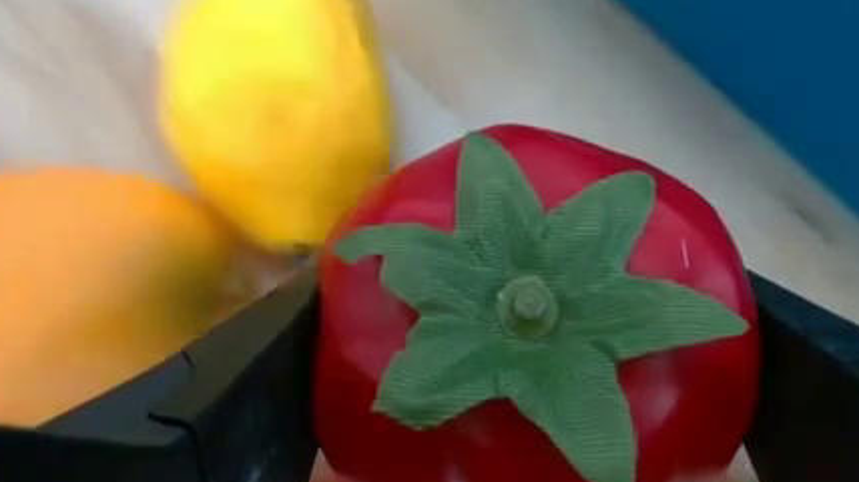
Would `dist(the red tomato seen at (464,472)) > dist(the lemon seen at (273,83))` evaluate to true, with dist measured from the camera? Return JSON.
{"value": "no"}
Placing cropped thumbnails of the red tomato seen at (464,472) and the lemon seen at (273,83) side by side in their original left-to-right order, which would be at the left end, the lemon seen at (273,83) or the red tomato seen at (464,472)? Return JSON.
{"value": "the lemon"}
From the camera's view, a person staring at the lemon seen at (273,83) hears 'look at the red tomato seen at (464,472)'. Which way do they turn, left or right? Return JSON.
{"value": "right"}
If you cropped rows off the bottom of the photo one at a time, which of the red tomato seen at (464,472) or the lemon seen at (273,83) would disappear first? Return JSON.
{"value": "the red tomato"}
